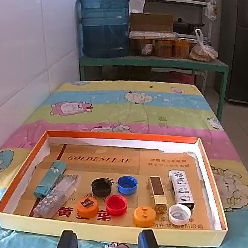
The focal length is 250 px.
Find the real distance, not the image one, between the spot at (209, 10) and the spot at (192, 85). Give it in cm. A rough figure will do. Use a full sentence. Measured point to point, the spot at (209, 10) and the spot at (192, 85) are 159 cm apart.
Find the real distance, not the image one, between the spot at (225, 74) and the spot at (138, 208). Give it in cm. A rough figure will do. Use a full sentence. Measured point to point, the spot at (225, 74) and the spot at (138, 208) are 119 cm apart.
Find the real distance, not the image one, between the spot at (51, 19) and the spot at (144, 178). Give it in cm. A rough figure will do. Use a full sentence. Measured point to point, the spot at (51, 19) and the spot at (144, 178) are 71 cm apart.
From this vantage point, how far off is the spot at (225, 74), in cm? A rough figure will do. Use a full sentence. Seen from the camera, the spot at (225, 74) lies at a depth of 130 cm.
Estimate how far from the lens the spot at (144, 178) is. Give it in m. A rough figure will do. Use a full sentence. The distance from the camera to the spot at (144, 178) is 0.40 m.
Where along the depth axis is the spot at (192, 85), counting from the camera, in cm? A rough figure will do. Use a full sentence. The spot at (192, 85) has a depth from the camera of 92 cm.
